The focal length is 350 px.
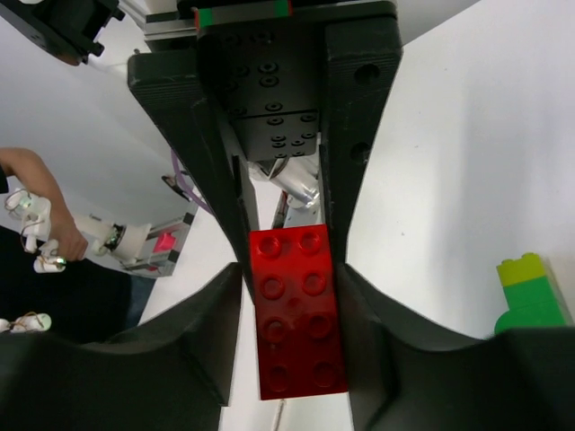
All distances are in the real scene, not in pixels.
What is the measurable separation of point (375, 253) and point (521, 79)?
9.98 inches

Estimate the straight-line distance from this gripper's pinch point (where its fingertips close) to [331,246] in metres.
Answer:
0.023

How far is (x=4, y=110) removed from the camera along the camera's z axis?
1275 mm

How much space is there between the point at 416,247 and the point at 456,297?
76mm

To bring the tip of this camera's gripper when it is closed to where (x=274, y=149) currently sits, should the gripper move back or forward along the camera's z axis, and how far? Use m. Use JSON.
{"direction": "forward", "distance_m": 0.033}

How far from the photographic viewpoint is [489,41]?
0.447m

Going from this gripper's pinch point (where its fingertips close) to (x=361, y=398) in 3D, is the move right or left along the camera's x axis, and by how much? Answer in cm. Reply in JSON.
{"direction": "right", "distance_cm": 2.1}

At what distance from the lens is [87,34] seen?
1.206ft

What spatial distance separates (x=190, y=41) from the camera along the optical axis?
0.111 metres

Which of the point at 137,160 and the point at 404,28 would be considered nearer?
the point at 404,28

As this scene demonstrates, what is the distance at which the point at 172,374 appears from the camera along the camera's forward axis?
6.4cm

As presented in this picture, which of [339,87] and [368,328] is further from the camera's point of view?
[339,87]

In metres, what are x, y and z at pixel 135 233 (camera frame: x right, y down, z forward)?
(-0.506, 0.042, 1.121)

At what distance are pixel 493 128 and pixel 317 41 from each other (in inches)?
13.79

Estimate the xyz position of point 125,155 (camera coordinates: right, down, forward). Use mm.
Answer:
(-699, -266, 1456)

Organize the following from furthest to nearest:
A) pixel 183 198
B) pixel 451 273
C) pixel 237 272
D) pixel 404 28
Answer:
pixel 183 198 → pixel 404 28 → pixel 451 273 → pixel 237 272

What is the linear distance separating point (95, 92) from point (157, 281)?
2.255 ft

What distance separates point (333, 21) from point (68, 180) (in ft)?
6.210

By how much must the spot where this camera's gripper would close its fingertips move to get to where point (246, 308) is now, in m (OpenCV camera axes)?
(-0.074, 0.122, 0.422)

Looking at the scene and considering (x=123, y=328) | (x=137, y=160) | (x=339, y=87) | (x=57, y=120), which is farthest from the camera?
(x=137, y=160)

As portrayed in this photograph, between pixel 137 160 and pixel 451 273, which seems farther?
pixel 137 160

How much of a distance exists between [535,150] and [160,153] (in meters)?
1.332

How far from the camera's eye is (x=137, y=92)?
0.106 meters

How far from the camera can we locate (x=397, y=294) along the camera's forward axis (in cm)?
38.3

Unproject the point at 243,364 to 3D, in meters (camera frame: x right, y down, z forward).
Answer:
(-0.075, 0.212, 0.517)

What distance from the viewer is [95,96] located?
116.9cm

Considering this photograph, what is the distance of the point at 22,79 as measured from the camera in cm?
113.5
